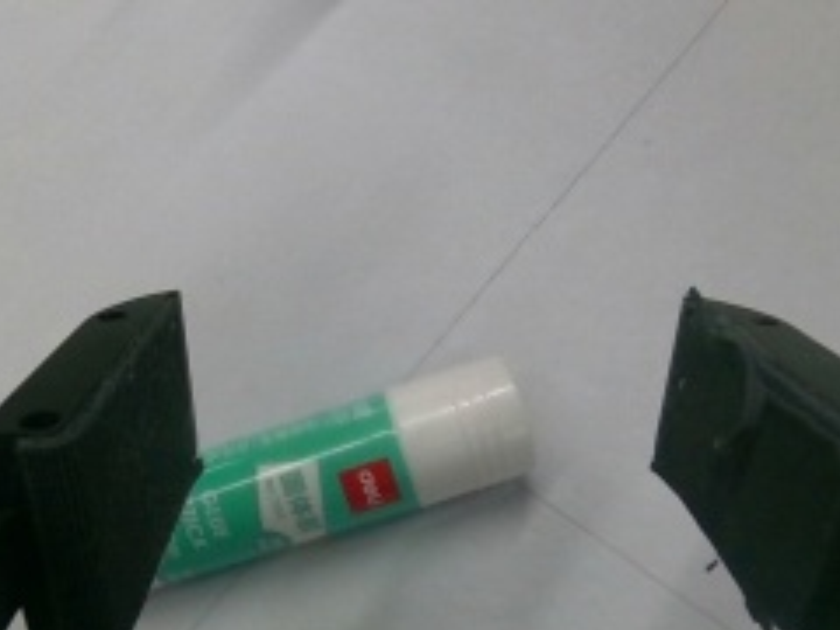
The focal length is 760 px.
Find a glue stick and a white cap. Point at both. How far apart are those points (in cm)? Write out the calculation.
Glue stick: pixel (323, 477), depth ≈ 15.3 cm
White cap: pixel (456, 411), depth ≈ 15.4 cm
Offset in the image plane ≈ 3.0 cm
Depth offset = 15.4 − 15.3 = 0.1 cm
Straight-line distance = √(offset in the image plane² + depth offset²) = √(3.0² + 0.1²) = 3.0 cm
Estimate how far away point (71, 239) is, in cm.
21.8
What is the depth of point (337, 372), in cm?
18.8
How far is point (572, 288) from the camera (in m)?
0.19
